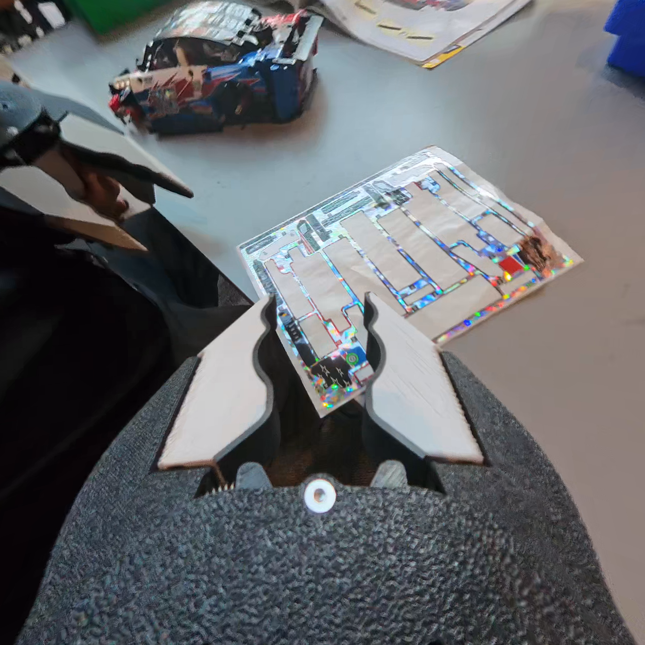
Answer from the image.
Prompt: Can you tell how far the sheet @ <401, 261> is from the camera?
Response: 20.1 centimeters

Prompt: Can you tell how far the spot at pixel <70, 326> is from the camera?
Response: 21.9 centimeters

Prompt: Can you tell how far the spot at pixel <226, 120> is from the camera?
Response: 31.0 centimeters

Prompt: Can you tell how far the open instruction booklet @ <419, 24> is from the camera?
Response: 33.4 centimeters

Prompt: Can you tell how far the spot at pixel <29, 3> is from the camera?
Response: 57.2 centimeters

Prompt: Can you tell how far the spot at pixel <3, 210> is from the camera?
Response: 17.9 centimeters

